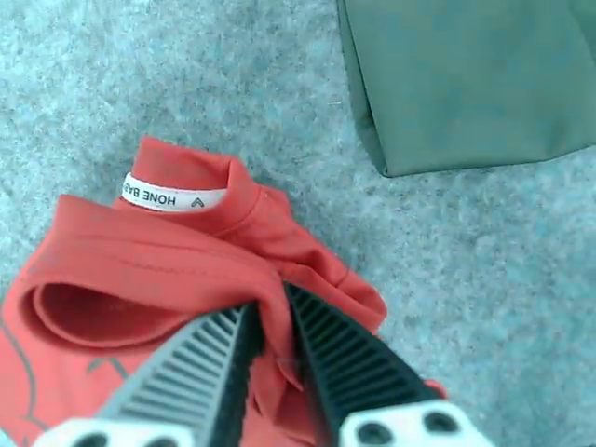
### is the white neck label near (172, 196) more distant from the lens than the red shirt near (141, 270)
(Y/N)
Y

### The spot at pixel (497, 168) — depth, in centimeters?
around 20.7 cm

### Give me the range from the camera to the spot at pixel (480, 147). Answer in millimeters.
around 200 mm

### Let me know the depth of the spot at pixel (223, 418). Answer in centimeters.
around 8.1 cm

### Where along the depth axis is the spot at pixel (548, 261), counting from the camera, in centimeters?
around 20.9 cm

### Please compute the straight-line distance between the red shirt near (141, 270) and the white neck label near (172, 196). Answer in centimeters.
around 5.9 cm

